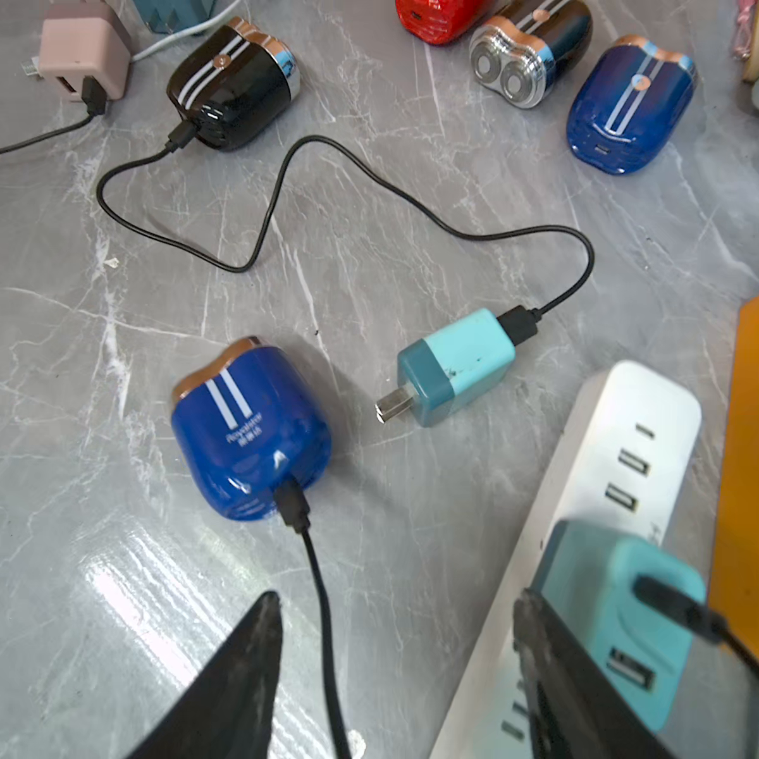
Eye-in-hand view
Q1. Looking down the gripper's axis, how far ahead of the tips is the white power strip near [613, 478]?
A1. Roughly 6.6 centimeters ahead of the tips.

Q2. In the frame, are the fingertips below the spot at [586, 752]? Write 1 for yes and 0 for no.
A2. 0.

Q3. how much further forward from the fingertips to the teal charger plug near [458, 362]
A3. About 9.3 centimeters.

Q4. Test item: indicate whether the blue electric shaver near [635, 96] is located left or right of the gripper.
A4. The blue electric shaver near [635, 96]? right.

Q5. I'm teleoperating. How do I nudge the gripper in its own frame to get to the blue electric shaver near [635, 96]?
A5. You'd move 12.5 centimeters right, 10.9 centimeters up and 20.5 centimeters forward.

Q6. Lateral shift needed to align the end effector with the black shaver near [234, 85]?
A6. 9.5 centimeters left, roughly.

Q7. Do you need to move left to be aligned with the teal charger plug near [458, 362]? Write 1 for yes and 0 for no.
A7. 0

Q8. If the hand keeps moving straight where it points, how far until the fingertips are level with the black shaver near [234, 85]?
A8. 21.6 centimeters.

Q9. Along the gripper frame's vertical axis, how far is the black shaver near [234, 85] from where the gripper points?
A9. The gripper's vertical error to the black shaver near [234, 85], expressed in its own frame, is 11.5 centimeters up.

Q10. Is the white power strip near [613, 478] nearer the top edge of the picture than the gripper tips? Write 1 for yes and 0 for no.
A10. 1.

